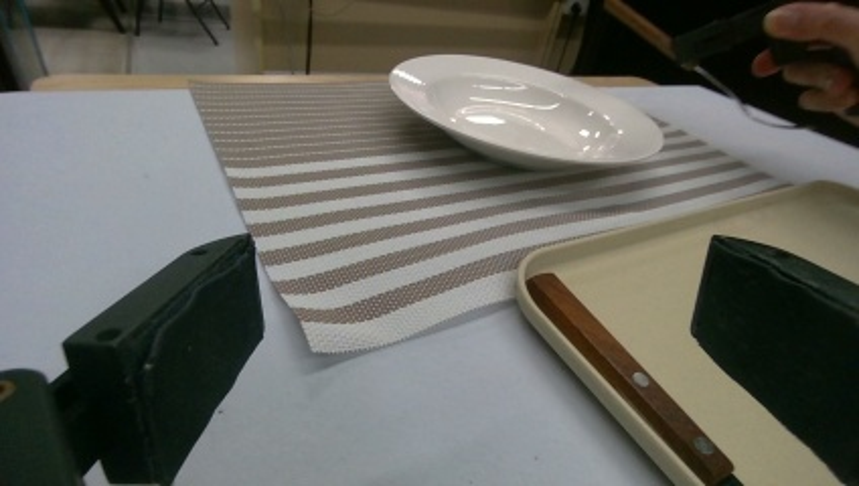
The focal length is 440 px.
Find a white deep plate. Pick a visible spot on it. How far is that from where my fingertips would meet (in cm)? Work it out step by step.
Where the fingertips would meet: pixel (469, 268), depth ≈ 11.2 cm
White deep plate: pixel (529, 116), depth ≈ 39.5 cm
Ahead = object depth − fingertip depth = 39.5 − 11.2 = 28.3 cm
Right of the fingertips ≈ 8.2 cm
Down from the fingertips ≈ -12.0 cm
Straight-line distance = √(ahead² + right² + down²) = √(28.3² + 8.2² + (-12.0)²) = 31.8 cm
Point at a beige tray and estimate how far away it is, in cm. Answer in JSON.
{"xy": [631, 268], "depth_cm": 23.5}
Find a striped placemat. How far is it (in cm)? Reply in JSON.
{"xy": [398, 225], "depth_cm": 23.4}
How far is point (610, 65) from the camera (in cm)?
150.3
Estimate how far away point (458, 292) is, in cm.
19.8
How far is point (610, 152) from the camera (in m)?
0.312
